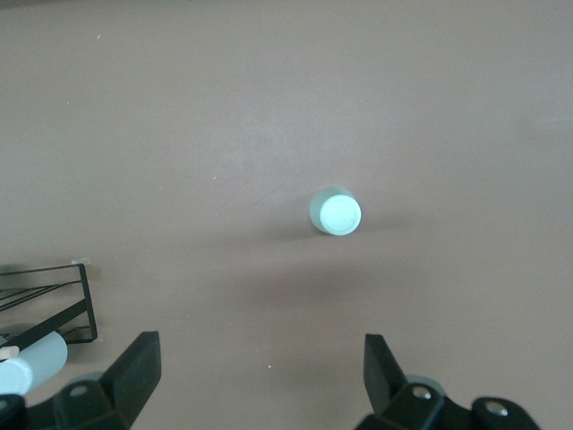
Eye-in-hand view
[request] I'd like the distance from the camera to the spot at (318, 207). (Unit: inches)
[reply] The camera is 20 in from the spot at (318, 207).
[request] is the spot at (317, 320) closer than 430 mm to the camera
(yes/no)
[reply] No.
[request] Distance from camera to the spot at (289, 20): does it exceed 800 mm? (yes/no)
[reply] No.
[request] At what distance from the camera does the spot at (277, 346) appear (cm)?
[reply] The depth is 58 cm.
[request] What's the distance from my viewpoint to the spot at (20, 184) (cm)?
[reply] Its depth is about 55 cm.
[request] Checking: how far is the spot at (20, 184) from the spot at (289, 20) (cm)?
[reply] Around 50 cm.
